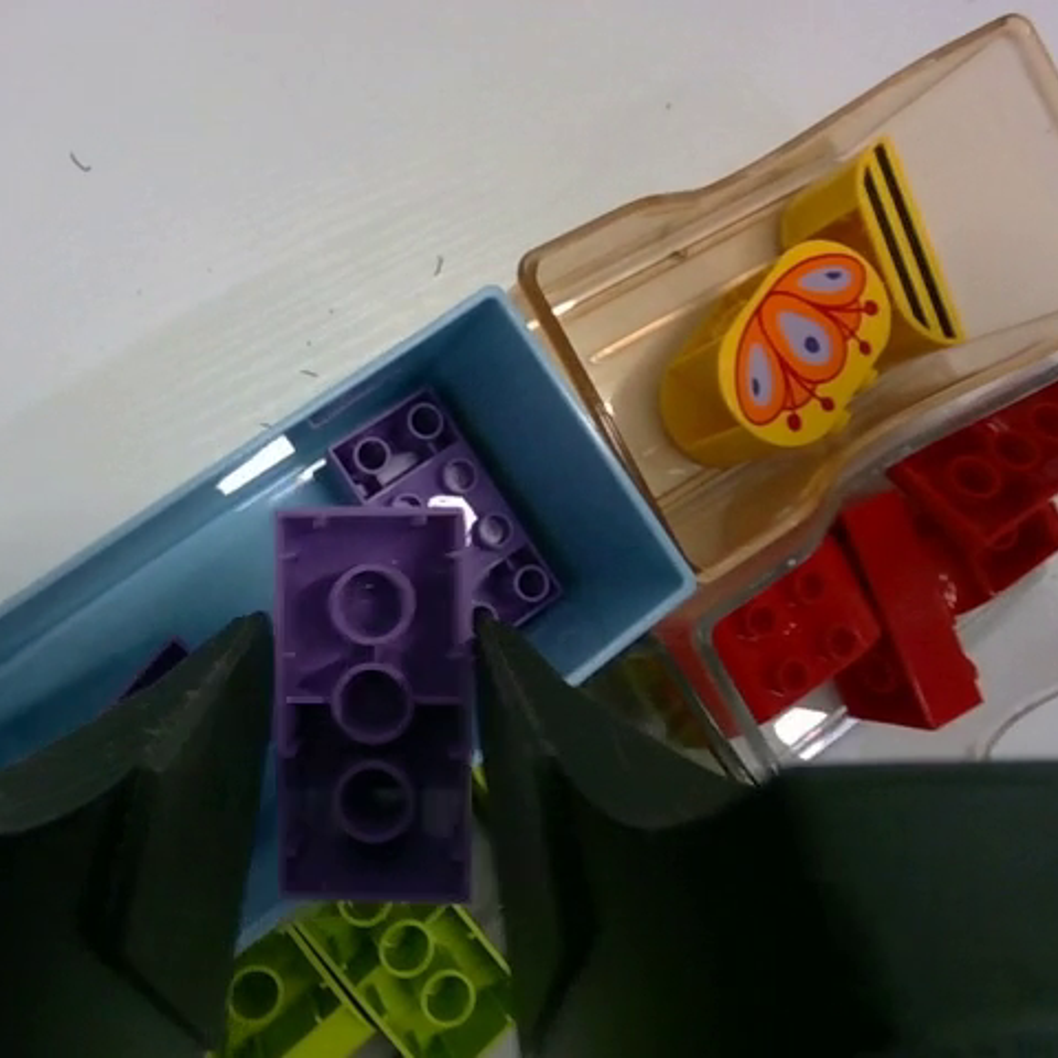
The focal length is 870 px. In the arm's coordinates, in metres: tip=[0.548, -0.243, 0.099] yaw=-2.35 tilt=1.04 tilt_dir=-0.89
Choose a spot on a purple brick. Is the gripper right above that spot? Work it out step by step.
Purple brick: at (369, 616)
Going straight down, the gripper lands at: (370, 637)
Error right in the image: about -0.001 m
Error up in the image: about 0.004 m
Image right, in the arm's axes = (cos(yaw), sin(yaw)) = (cos(-2.35), sin(-2.35)) = (-0.703, -0.711)
Image up, in the arm's axes = (-sin(yaw), cos(yaw)) = (0.711, -0.703)
Move = error right * image right + error up * image up = -0.001 * (-0.703, -0.711) + 0.004 * (0.711, -0.703) = (0.004, -0.002) m
Target = tip + move = (0.548, -0.243) + (0.004, -0.002) = (0.552, -0.245) m
Length of the move = sqrt(0.004^2 + (-0.002)^2) = 0.004 m
Lined up (within 0.02 m)? 0.004 < 0.02, so yes
